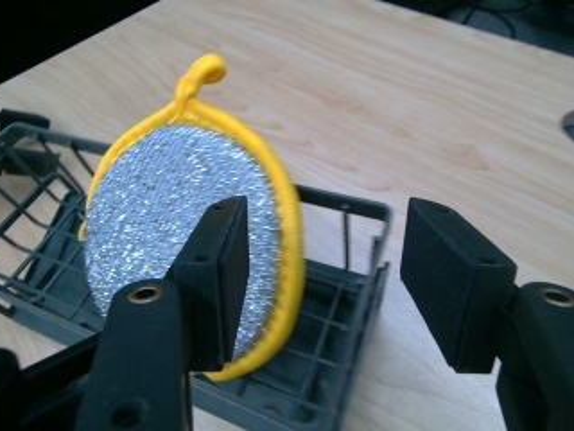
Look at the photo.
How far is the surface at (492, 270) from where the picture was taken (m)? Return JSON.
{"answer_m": 0.071}
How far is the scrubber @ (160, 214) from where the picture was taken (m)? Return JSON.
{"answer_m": 0.169}
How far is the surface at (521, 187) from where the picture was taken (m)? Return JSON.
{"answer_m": 0.280}
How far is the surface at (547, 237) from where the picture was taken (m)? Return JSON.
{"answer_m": 0.253}
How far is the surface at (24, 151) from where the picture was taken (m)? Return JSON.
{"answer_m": 0.325}
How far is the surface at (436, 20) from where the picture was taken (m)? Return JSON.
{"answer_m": 0.430}
